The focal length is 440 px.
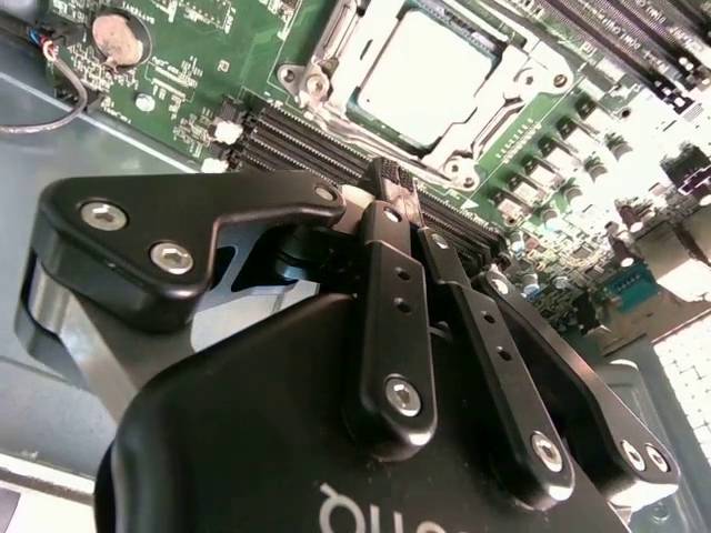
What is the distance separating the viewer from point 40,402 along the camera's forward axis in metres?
0.123

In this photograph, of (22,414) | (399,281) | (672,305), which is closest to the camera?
(399,281)

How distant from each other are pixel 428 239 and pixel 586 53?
106mm

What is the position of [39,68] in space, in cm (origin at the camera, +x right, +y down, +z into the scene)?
(-14.6, -9.2, 20.2)

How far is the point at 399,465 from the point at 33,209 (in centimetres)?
16.5

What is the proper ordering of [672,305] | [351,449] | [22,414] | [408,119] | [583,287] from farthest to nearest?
1. [583,287]
2. [672,305]
3. [408,119]
4. [22,414]
5. [351,449]

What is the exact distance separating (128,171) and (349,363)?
0.548 feet

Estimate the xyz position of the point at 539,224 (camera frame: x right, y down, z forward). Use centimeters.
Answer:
(9.4, -2.0, 22.2)

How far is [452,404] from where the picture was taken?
83 millimetres

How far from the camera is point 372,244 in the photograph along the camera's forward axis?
0.345 ft

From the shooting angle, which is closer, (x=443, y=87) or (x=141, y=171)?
(x=443, y=87)

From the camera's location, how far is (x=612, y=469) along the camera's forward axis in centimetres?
8.6

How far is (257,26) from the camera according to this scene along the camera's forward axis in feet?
0.570

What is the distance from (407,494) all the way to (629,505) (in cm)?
5.7

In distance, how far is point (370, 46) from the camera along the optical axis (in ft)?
0.549

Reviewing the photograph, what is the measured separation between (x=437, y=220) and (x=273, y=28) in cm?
11.5

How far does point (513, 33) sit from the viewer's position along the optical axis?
6.44 inches

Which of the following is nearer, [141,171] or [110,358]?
[110,358]

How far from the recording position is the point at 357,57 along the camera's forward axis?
0.561 ft

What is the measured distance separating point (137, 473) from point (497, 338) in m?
0.073

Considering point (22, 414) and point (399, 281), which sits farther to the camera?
point (22, 414)

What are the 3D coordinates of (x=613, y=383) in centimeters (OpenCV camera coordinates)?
(12.6, 5.7, 21.1)

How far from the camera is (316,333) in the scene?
0.082 m
